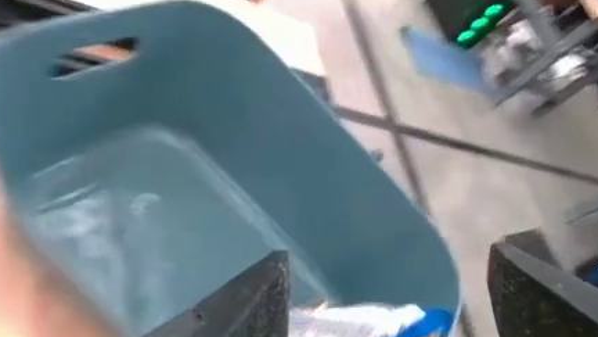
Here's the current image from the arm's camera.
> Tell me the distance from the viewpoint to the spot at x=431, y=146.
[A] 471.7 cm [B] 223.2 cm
B
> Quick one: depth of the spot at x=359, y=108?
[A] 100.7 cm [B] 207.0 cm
B
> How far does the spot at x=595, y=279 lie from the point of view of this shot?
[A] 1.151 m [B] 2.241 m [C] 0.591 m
B
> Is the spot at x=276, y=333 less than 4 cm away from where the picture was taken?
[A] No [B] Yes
A
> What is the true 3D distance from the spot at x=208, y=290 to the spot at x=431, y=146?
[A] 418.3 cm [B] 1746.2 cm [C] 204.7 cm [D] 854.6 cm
C
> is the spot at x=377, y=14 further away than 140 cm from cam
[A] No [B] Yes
B
